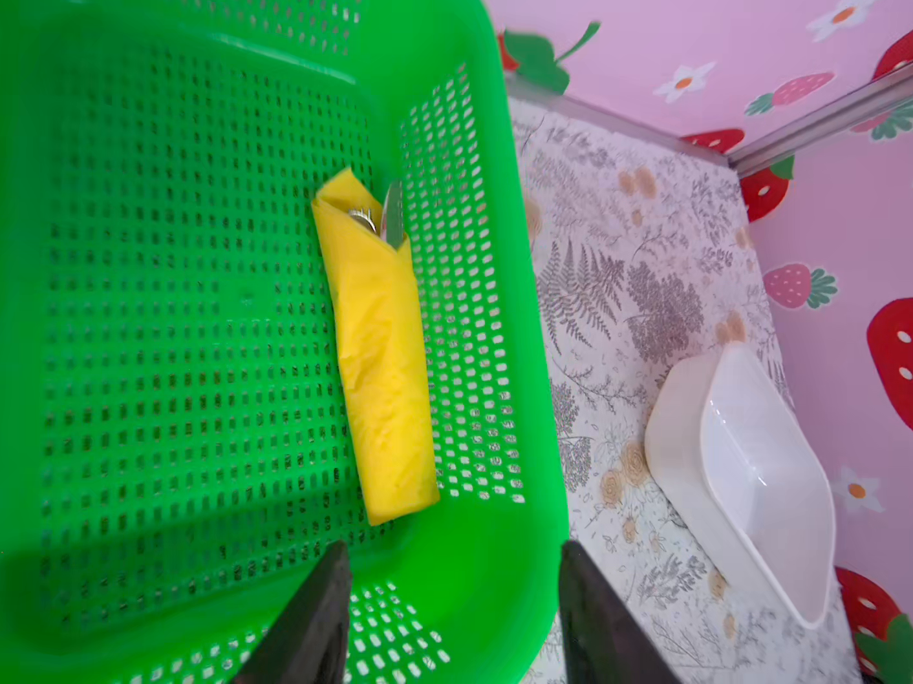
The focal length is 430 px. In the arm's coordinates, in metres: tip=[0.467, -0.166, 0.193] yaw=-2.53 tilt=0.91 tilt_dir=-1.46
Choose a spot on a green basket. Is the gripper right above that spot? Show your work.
Green basket: at (123, 77)
Where the gripper would land: (284, 505)
Error right in the picture ≈ -0.107 m
Error up in the picture ≈ 0.208 m
Picture right, in the arm's axes = (cos(yaw), sin(yaw)) = (cos(-2.53), sin(-2.53)) = (-0.819, -0.574)
Picture up, in the arm's axes = (-sin(yaw), cos(yaw)) = (0.574, -0.819)
Move = error right × picture right + error up × picture up = -0.107 × (-0.819, -0.574) + 0.208 × (0.574, -0.819) = (0.207, -0.109) m
New position = tip + move = (0.467, -0.166) + (0.207, -0.109) = (0.674, -0.275) m
Distance to move = √(0.207² + (-0.109)²) = 0.234 m
Lined up (within 0.02 m)? 0.234 ≥ 0.02, so no
